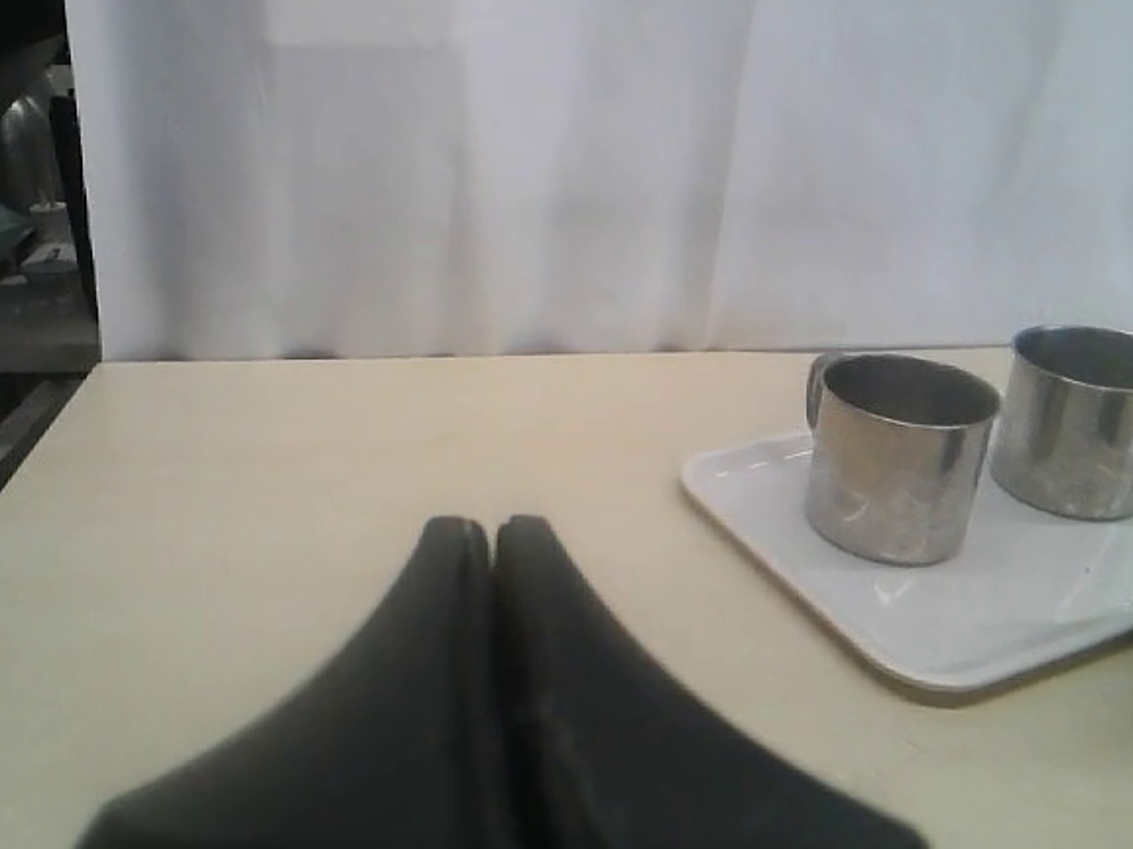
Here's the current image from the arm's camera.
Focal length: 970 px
What's the span of the mug seen at (899, 425) along its longest direction?
A: 6.9 cm
B: 10.6 cm
B: 10.6 cm
